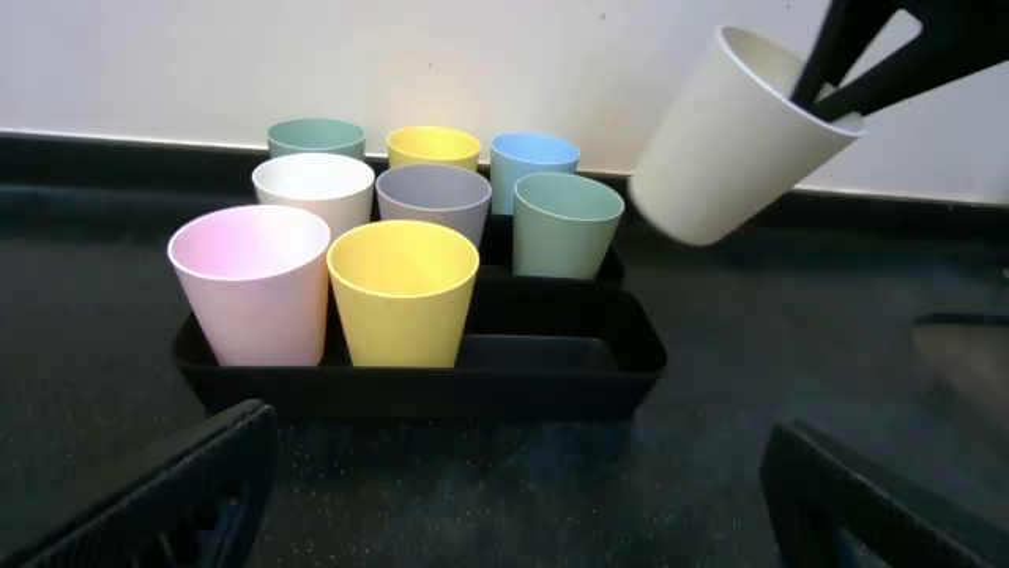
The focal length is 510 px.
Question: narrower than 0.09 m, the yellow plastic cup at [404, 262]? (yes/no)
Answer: Yes

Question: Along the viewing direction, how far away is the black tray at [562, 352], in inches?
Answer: Around 13.9 in

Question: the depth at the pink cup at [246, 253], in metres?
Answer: Around 0.300 m

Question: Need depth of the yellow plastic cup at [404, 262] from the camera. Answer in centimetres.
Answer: Around 31.3 cm

